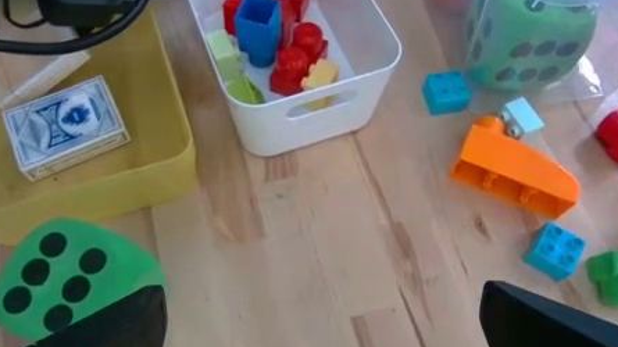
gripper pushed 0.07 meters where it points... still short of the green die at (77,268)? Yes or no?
yes
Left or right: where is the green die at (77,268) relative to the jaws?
left
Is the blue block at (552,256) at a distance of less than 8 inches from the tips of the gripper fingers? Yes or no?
no
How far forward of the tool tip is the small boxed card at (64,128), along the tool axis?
about 29.2 centimeters
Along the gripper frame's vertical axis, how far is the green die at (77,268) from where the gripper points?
6.2 centimeters down
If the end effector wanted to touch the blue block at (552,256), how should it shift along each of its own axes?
18.6 centimeters to the right, 8.1 centimeters down, 21.6 centimeters forward
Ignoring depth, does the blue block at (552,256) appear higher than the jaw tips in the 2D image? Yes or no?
yes
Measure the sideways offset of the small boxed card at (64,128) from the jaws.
20.4 centimeters to the left
